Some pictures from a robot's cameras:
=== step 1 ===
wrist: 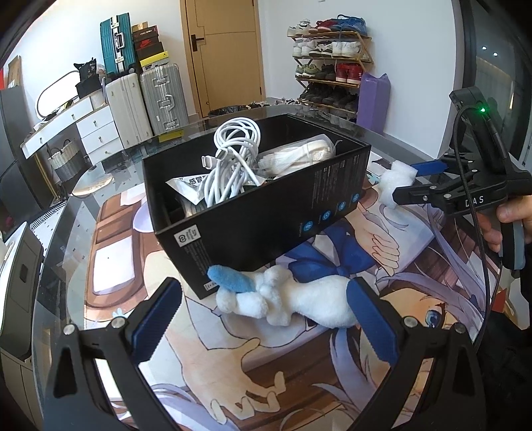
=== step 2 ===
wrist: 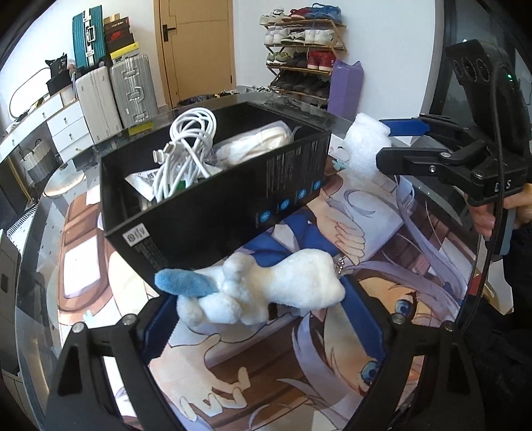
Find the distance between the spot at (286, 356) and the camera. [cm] 10.6cm.
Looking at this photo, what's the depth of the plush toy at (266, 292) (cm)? 9.7cm.
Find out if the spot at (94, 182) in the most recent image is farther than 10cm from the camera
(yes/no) Yes.
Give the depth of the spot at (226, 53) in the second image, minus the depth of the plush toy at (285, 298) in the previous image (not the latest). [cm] 172.1cm.
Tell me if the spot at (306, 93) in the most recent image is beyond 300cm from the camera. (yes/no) No.
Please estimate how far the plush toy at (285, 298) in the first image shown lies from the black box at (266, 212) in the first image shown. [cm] 5.3cm.
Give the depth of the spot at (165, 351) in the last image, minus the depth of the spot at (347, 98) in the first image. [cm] -118.9cm.
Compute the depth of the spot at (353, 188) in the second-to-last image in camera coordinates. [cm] 17.1cm.
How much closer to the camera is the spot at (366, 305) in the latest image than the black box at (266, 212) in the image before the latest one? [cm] 4.5cm.
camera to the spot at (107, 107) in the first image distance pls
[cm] 110.3cm.
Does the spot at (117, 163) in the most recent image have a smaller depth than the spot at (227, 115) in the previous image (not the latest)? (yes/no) Yes.
